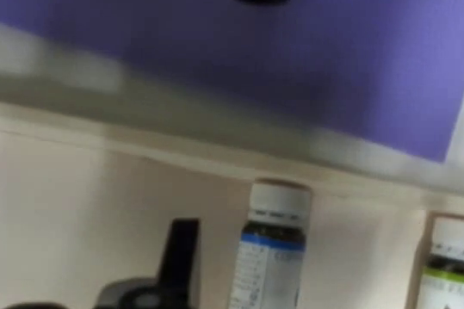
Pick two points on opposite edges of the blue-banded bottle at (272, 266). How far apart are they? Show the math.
Physical span ~ 2.4 cm
Edge pixels: (235, 261), (301, 271)
Span in pixels = sqrt((301 - 235)**2 + (271 - 261)**2) = 67 px
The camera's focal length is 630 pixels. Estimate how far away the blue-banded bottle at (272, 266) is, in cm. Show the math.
Depth = focal length * physical span / span in pixels = 630 * 2.4 / 67 = 22.6 cm
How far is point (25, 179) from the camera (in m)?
0.239
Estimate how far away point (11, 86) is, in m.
0.246
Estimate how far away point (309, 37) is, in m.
0.246
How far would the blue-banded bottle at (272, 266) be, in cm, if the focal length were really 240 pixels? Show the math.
Depth = focal length * physical span / span in pixels = 240 * 2.4 / 67 = 8.6 cm
